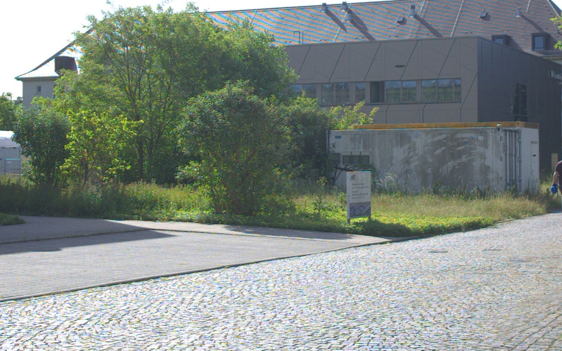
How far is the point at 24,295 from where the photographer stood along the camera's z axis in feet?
44.9

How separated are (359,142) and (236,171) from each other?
47.2 ft

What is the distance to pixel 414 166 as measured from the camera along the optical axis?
134 feet

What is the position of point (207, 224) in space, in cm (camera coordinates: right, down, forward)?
(-156, 103, 2638)

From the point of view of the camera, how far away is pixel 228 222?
26.8 m

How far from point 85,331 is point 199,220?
54.0 ft

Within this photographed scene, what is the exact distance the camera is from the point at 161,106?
44.1m

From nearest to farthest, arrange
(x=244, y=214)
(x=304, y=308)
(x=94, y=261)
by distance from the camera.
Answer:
(x=304, y=308) → (x=94, y=261) → (x=244, y=214)

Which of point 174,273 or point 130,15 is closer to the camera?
point 174,273

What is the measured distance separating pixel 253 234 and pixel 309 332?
13425 millimetres

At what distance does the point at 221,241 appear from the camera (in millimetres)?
22362

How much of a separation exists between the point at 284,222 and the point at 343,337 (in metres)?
16.1

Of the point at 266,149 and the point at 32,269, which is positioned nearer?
the point at 32,269

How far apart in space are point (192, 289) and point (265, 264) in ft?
13.1

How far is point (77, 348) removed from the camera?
31.8 ft

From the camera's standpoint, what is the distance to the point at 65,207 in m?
29.0

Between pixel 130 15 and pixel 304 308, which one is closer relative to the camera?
pixel 304 308

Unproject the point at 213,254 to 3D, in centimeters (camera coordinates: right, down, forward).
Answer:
(-107, 125, 1973)

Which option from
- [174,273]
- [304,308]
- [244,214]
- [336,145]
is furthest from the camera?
[336,145]

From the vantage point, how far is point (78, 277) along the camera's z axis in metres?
15.7

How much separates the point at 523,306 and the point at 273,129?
1523 cm

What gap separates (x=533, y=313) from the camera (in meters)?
12.3

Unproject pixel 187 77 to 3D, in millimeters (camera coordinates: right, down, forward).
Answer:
(-3287, -3432, 43595)
